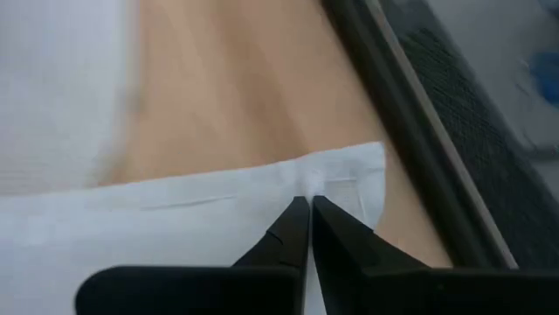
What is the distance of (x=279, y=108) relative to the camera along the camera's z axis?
165mm

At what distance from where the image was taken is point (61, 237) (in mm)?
122

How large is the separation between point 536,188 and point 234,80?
579mm

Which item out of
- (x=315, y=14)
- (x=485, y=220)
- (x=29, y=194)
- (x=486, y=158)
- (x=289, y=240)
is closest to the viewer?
(x=289, y=240)

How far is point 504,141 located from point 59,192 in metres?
0.615

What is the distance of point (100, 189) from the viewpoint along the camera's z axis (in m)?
0.132

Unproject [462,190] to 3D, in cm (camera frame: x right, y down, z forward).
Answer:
(10.4, 1.8, 16.2)

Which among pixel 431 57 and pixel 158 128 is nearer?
pixel 158 128

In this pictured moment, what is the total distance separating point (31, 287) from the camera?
0.379 ft

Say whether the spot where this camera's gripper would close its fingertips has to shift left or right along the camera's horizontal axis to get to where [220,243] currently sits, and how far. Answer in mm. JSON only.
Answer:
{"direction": "left", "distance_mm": 41}

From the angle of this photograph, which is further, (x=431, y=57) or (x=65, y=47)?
(x=431, y=57)

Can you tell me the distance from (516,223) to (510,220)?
12mm

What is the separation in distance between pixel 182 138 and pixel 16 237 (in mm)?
80

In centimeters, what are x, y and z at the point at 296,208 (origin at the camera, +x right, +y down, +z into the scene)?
(0.5, 1.6, 9.1)

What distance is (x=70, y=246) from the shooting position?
12.2 cm

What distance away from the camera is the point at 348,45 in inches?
7.20

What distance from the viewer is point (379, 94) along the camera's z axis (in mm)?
175

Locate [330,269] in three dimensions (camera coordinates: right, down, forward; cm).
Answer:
(1.3, 3.0, 7.7)

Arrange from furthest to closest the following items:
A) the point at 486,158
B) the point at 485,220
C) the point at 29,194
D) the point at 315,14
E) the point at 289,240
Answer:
the point at 486,158 → the point at 315,14 → the point at 485,220 → the point at 29,194 → the point at 289,240

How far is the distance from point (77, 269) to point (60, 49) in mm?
107

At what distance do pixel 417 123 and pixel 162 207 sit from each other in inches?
5.85

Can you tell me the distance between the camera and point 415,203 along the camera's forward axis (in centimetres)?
17.1

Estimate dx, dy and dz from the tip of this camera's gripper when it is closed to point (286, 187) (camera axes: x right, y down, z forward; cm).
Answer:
(-0.8, -0.3, 4.4)

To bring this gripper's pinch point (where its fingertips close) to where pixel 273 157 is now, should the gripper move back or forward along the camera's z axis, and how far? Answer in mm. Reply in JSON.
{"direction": "forward", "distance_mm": 48}

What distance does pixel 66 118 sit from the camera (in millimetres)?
134

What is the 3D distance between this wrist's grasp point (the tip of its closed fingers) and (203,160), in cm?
6.7

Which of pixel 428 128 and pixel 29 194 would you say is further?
pixel 428 128
